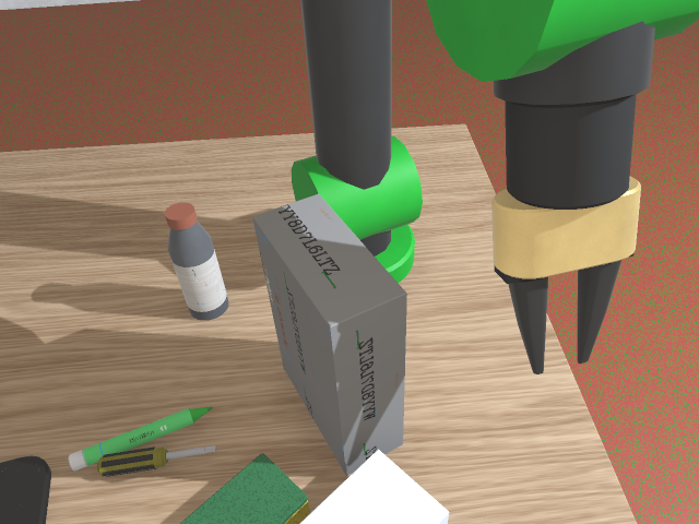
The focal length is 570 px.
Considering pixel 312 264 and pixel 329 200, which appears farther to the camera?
pixel 329 200

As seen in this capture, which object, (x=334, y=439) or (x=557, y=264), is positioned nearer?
(x=557, y=264)

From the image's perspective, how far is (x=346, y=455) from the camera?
505mm

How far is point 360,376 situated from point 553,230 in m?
0.190

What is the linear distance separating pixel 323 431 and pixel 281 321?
4.48 inches

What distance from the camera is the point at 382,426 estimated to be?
506 mm

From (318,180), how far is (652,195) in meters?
1.609

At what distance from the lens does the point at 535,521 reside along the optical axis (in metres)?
0.486

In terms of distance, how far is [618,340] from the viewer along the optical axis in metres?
1.405

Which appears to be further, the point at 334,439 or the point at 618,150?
the point at 334,439

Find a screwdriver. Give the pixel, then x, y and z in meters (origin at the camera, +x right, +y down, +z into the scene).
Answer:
[143, 460], at (-0.187, 0.181, 0.533)

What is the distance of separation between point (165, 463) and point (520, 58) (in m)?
0.466

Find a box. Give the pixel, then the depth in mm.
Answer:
[336, 328], 392 mm

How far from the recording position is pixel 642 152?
6.673ft

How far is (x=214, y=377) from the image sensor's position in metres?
0.620

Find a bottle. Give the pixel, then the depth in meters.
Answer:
(196, 263), 0.622 meters

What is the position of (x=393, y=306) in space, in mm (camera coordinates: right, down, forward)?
(32, 32, 409)

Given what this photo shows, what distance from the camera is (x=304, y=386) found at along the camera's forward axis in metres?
0.554

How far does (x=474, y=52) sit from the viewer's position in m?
0.297

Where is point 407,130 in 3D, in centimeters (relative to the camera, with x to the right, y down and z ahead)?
(10.1, -22.8, 98.7)
